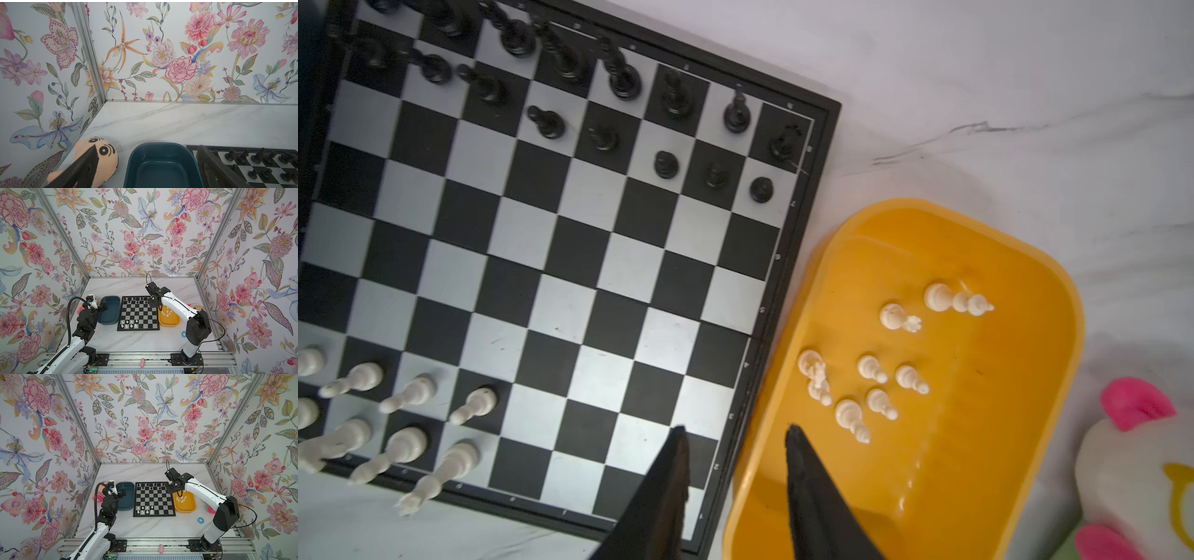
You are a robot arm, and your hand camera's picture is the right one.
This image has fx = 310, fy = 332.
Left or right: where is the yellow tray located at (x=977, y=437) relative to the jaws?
right
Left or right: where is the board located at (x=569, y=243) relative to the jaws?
left
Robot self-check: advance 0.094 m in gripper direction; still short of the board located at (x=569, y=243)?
yes
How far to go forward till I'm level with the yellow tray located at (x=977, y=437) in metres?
approx. 0.080 m
